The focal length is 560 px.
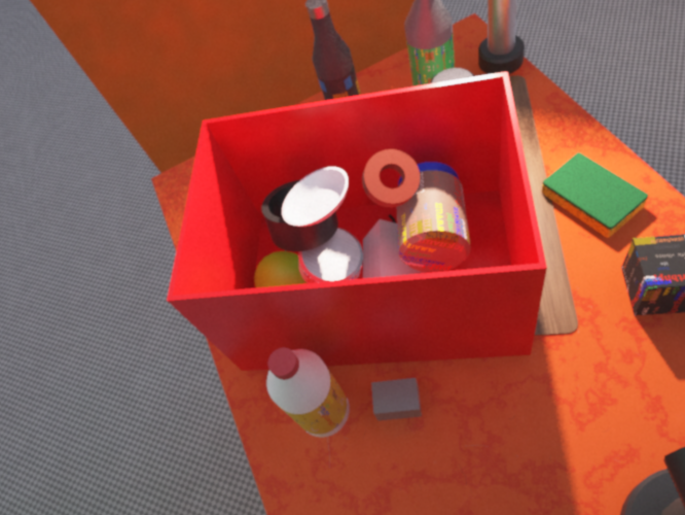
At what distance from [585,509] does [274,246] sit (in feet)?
1.737

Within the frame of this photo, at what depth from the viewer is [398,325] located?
0.629 metres

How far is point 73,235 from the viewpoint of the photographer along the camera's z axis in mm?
2286

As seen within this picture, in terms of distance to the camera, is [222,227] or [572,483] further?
[222,227]

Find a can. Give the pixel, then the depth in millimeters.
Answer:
(332, 260), 725 millimeters

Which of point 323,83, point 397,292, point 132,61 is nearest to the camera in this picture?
point 397,292

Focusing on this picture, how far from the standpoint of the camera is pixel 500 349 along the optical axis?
0.684 m

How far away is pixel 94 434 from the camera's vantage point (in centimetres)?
180.7

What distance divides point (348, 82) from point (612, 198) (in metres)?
0.418

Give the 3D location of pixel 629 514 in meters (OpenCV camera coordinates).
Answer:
(0.285, 0.255, 0.564)

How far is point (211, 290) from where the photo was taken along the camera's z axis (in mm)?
682

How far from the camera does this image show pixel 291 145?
74.9 cm

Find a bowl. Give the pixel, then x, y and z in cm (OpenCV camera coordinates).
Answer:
[315, 197], at (-3.5, -7.6, 70.6)

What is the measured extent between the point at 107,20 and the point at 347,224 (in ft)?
1.737

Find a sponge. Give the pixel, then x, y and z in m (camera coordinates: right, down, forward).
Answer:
[593, 194], at (0.340, -0.086, 0.763)

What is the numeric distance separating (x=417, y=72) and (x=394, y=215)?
0.765 ft

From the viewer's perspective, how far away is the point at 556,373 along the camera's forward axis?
682 mm

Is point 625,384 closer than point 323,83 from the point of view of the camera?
Yes

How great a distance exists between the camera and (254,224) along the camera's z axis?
0.860 metres

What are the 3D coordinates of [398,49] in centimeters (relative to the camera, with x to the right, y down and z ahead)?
(12.3, -45.6, 122.7)
